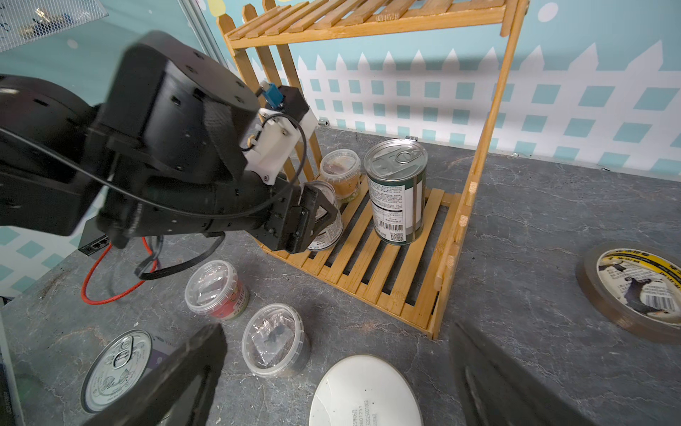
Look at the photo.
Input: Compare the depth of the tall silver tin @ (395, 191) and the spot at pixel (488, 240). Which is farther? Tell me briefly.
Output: the spot at pixel (488, 240)
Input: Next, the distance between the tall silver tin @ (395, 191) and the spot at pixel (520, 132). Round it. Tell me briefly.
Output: It comes to 35 centimeters.
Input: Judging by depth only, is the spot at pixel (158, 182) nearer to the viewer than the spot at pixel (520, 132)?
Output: yes
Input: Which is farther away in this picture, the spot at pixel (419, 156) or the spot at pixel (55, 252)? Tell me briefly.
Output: My answer is the spot at pixel (55, 252).
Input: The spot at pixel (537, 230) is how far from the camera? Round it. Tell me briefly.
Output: Estimated at 34 centimeters.
